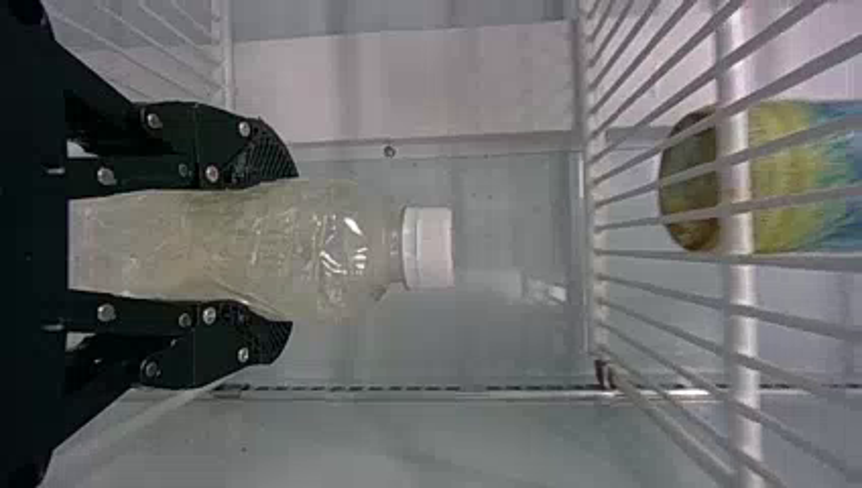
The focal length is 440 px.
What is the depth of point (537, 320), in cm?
35.1
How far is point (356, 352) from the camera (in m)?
0.361
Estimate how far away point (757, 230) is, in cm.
16.9
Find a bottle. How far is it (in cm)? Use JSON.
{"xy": [295, 247], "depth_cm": 14.6}
